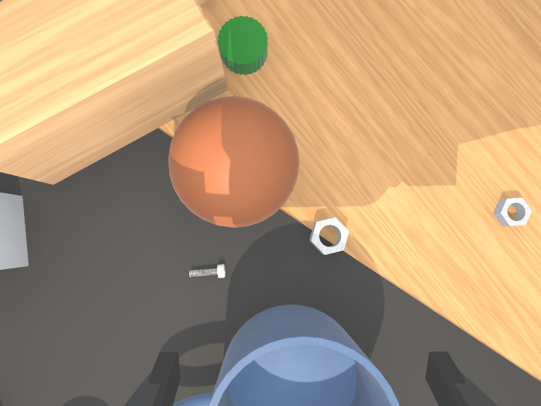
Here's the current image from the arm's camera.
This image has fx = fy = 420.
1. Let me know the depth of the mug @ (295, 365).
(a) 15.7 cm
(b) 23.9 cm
b
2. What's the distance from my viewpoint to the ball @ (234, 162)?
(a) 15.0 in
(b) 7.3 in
b
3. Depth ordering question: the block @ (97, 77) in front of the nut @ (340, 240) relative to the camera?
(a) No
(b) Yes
b
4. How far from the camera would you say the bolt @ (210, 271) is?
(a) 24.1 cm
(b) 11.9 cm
a
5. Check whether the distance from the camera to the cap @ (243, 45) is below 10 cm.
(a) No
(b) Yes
a
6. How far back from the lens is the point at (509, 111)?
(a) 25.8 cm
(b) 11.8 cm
a
